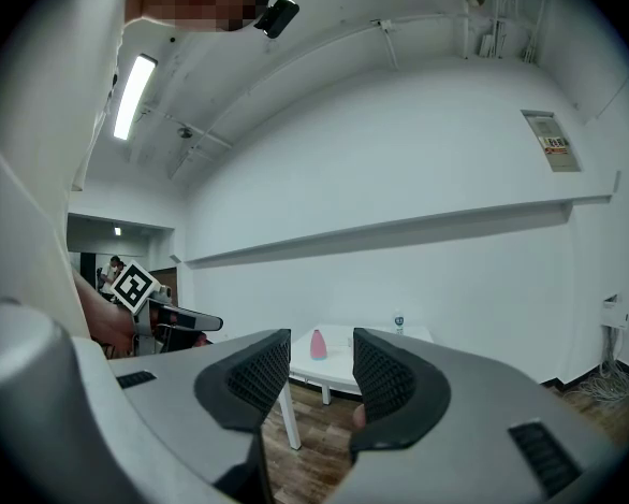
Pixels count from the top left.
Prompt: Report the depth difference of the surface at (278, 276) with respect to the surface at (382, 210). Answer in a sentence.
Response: The extra depth of the surface at (278, 276) over the surface at (382, 210) is 0.62 m.

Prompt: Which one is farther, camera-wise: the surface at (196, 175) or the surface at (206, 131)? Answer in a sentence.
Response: As for the surface at (196, 175) and the surface at (206, 131), the farther away is the surface at (196, 175).

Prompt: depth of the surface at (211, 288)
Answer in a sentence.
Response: From where the picture was taken, the surface at (211, 288) is about 2.37 m away.

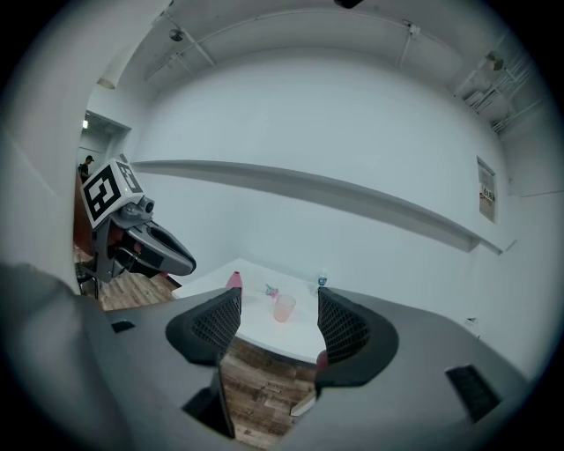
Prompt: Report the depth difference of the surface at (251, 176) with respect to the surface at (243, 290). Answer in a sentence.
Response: The extra depth of the surface at (251, 176) over the surface at (243, 290) is 0.44 m.

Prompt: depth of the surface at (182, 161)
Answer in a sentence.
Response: From where the picture was taken, the surface at (182, 161) is about 1.18 m away.

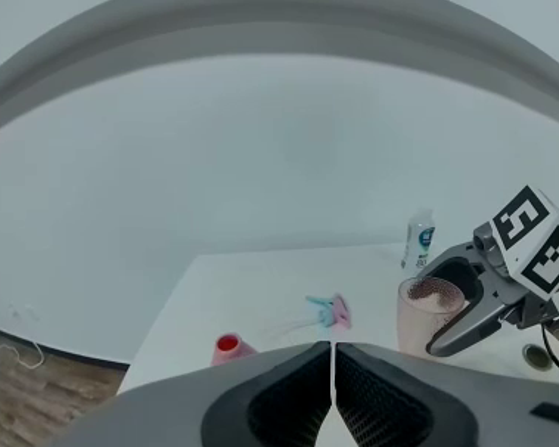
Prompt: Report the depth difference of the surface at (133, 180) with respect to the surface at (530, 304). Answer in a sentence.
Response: The extra depth of the surface at (133, 180) over the surface at (530, 304) is 0.57 m.

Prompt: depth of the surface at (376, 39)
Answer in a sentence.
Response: From where the picture was taken, the surface at (376, 39) is about 0.50 m away.

